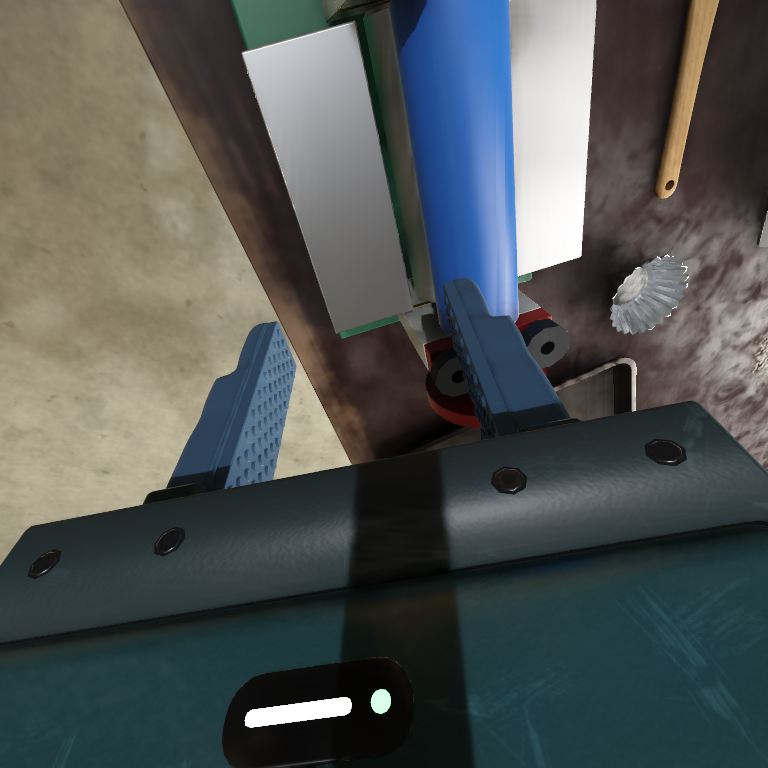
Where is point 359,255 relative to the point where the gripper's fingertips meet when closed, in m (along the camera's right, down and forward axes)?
(-0.008, -0.056, 0.105)

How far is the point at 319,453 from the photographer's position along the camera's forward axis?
1.58 meters

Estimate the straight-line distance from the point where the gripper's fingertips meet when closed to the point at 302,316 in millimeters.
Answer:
216

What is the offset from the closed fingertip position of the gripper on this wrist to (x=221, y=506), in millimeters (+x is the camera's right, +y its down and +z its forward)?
(-19, 39, -84)

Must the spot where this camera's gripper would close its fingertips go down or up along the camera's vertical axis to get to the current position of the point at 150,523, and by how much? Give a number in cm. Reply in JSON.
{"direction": "down", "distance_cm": 4.2}

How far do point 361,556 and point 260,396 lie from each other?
7.2 centimetres

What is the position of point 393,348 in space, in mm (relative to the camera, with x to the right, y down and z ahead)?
(9, -32, 393)

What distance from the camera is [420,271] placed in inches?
11.15

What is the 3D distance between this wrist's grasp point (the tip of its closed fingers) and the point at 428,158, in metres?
0.10

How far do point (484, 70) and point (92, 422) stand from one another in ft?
4.86

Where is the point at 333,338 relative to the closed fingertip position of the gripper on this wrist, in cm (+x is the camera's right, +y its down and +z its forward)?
(-3.7, -1.9, 22.2)

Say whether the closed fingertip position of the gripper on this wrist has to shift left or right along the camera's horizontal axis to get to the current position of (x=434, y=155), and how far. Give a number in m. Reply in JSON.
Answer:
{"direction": "right", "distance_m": 0.029}

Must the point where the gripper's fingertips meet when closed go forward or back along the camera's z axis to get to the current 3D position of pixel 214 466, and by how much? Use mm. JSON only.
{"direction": "back", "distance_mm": 57}

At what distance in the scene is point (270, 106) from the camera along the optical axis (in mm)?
206

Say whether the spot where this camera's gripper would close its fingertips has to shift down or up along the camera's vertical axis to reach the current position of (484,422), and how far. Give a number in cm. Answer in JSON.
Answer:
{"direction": "down", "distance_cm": 2.9}

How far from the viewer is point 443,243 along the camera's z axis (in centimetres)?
22.0

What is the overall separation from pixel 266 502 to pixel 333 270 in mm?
210

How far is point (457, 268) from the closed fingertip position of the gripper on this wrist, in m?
0.09

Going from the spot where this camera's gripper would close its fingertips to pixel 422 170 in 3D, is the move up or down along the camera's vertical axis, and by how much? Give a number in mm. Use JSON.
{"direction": "up", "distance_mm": 81}

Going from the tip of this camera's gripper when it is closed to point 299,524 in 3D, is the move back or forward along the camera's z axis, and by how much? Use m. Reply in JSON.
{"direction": "back", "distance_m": 0.090}
